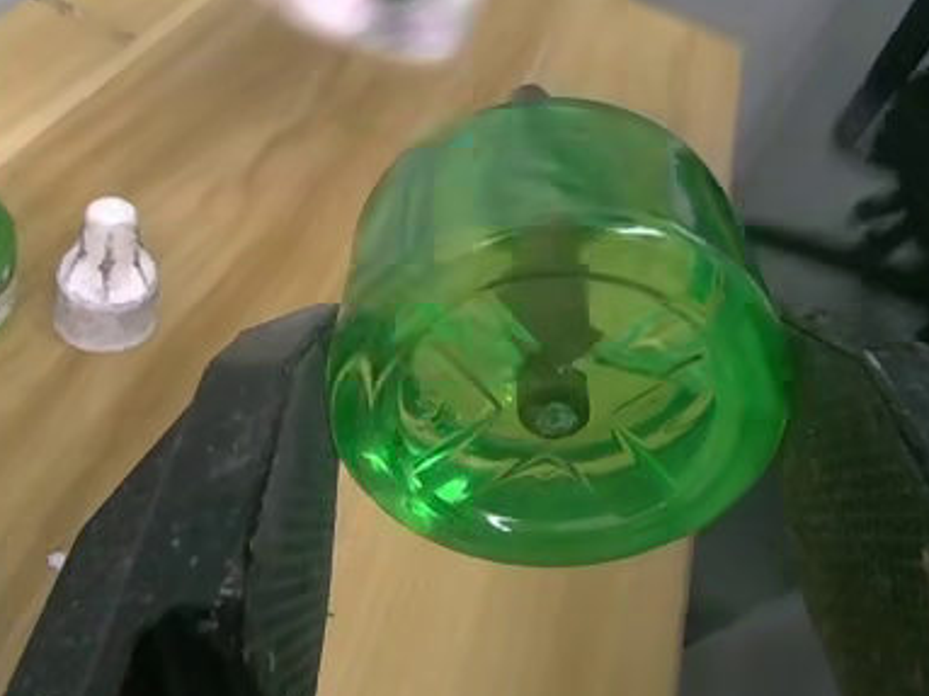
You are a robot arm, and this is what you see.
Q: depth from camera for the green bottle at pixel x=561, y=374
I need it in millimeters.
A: 89
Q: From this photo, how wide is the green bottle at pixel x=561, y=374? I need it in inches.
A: 1.6
